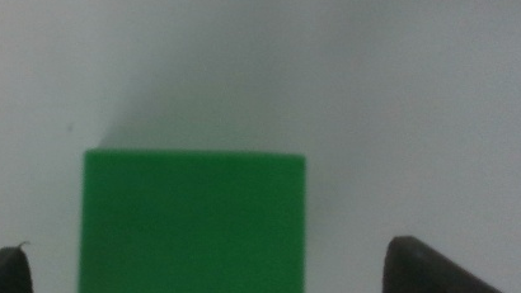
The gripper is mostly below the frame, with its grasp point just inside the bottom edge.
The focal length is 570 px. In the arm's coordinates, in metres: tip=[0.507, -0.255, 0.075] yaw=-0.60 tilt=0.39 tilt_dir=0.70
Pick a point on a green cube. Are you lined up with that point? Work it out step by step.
Green cube: pixel (193, 253)
Going straight down, the gripper lands at: (205, 266)
Offset right in the image: about -0.002 m
Offset up in the image: about 0.003 m
Image right, in the arm's axes = (cos(yaw), sin(yaw)) = (cos(-0.60), sin(-0.60)) = (0.825, -0.565)
Image up, in the arm's axes = (-sin(yaw), cos(yaw)) = (0.565, 0.825)
Move = offset right * image right + offset up * image up = -0.002 * (0.825, -0.565) + 0.003 * (0.565, 0.825) = (0.000, 0.004) m
Goal = tip + move = (0.507, -0.255) + (0.000, 0.004) = (0.507, -0.251) m
Distance to move = sqrt(0.000^2 + 0.004^2) = 0.004 m
Lined up (within 0.02 m)? 0.004 < 0.02, so yes
